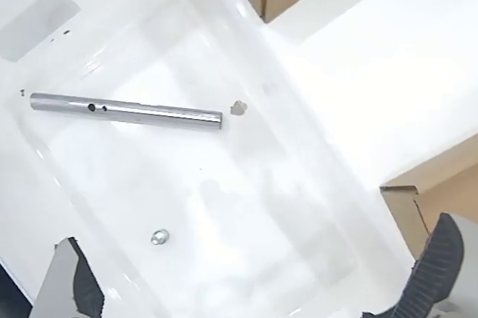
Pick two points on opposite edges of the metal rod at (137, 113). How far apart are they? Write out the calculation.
Real size ≈ 15.7 cm
Edge pixels: (30, 102), (221, 122)
Size in the image = √((221 - 30)² + (122 - 102)²) = 192 px
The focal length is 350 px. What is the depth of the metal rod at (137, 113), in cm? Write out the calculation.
Distance from the camera = focal length · real size / size in the image = 350 · 15.7 / 192 = 28.6 cm
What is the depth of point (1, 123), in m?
0.282
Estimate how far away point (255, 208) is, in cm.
29.3
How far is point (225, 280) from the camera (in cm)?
29.8
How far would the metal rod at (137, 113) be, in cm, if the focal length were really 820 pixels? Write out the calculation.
Distance from the camera = focal length · real size / size in the image = 820 · 15.7 / 192 = 67.1 cm
